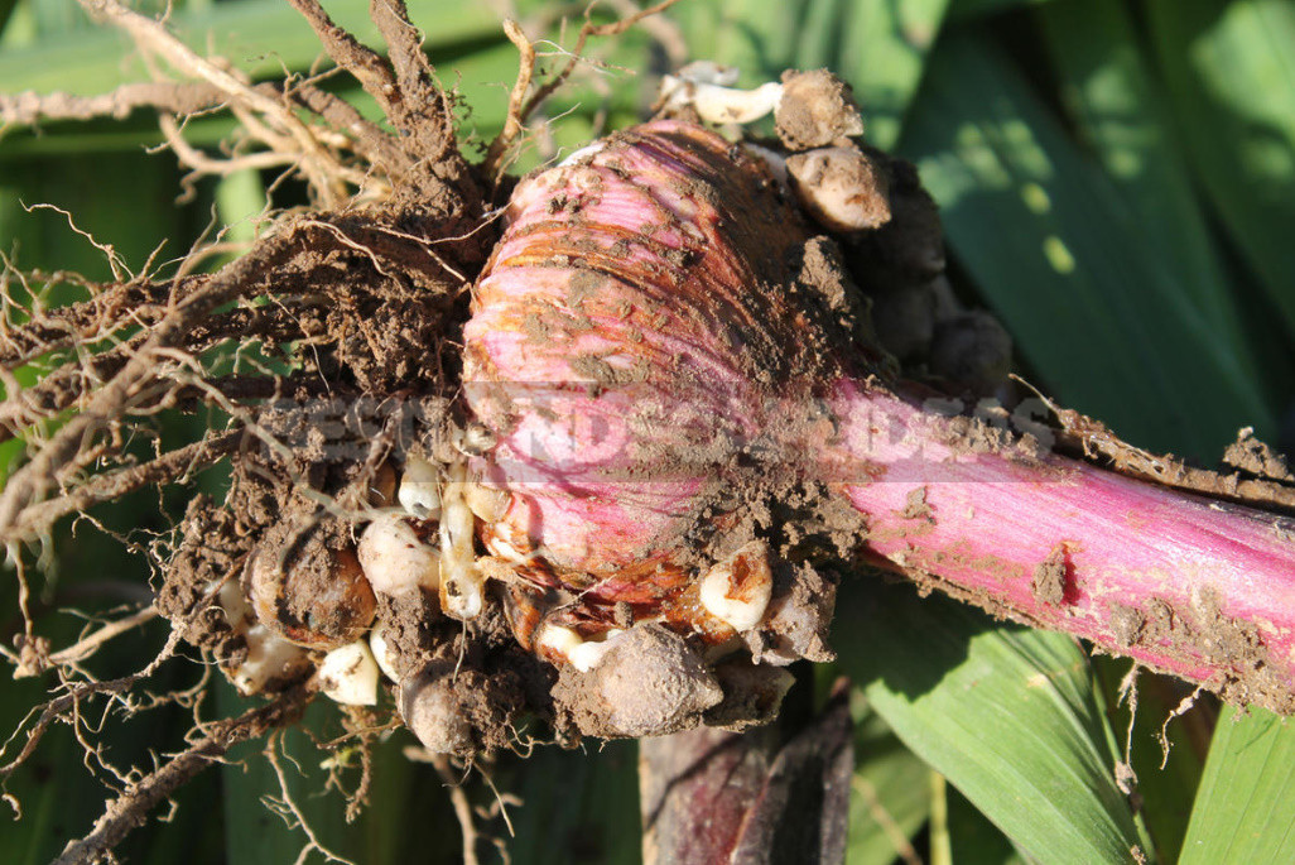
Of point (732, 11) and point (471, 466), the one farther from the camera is point (732, 11).
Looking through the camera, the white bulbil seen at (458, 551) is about 5 in away.
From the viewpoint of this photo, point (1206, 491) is 5 in away.
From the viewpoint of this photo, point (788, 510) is 5 in away.
